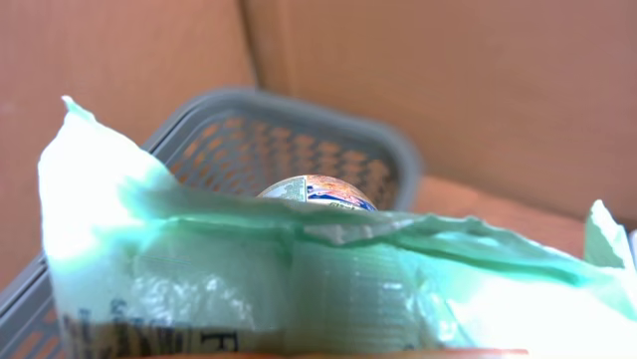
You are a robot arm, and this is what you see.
Operator: Next: point x=247, y=172 or point x=262, y=80, which is closer to the camera? Reply in plain English.
Robot: For point x=247, y=172 versus point x=262, y=80, closer to the camera is point x=247, y=172.
Operator: please estimate depth for point x=498, y=147
Reply in plain English.
Robot: From where the picture was taken, point x=498, y=147 is about 22.3in away.
Operator: What depth would a depth sensor at the camera report for point x=382, y=169? Reply in plain English.
Robot: From where the picture was taken, point x=382, y=169 is about 15.2in away.
